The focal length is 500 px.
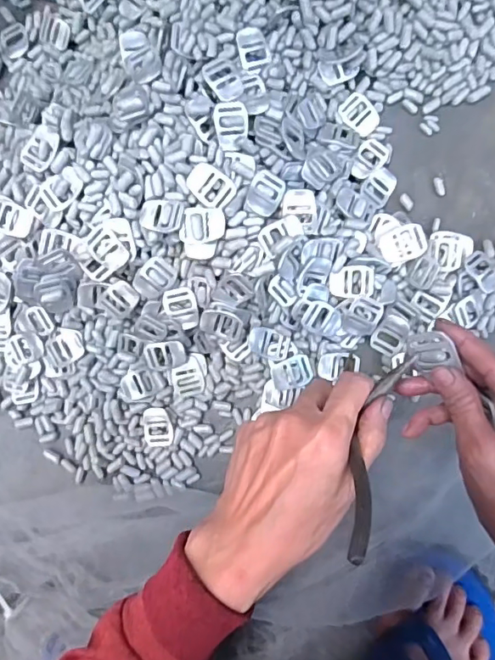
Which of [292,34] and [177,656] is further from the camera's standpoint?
[292,34]

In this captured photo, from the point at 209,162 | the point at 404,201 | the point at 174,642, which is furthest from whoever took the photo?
the point at 404,201

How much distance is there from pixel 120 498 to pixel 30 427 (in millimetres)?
117

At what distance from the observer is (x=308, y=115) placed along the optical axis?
46.9 centimetres

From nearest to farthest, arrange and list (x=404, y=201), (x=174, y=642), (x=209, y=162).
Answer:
(x=174, y=642) < (x=209, y=162) < (x=404, y=201)

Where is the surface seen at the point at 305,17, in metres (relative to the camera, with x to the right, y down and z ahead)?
(0.052, -0.282, 0.453)

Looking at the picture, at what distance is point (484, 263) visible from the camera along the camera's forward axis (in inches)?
18.13

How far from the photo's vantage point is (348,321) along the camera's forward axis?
46.4cm

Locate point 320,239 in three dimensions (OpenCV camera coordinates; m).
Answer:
(0.065, -0.080, 0.441)

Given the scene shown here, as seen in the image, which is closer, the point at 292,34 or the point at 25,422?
the point at 292,34

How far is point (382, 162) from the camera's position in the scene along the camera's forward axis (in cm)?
47.8

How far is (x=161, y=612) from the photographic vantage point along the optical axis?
261mm

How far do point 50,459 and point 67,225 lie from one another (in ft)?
0.77

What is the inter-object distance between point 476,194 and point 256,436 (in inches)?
13.07

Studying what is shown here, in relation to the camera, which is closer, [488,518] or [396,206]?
[488,518]

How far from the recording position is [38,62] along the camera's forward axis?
0.52m

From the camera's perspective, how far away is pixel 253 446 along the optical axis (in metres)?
0.29

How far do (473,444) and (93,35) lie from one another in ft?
1.67

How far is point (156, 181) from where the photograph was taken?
1.406 ft

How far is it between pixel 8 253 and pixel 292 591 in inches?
16.39

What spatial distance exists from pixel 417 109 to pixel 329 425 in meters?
0.36

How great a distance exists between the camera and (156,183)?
429mm

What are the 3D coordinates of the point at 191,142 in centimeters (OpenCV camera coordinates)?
(-4.7, -15.7, 42.3)
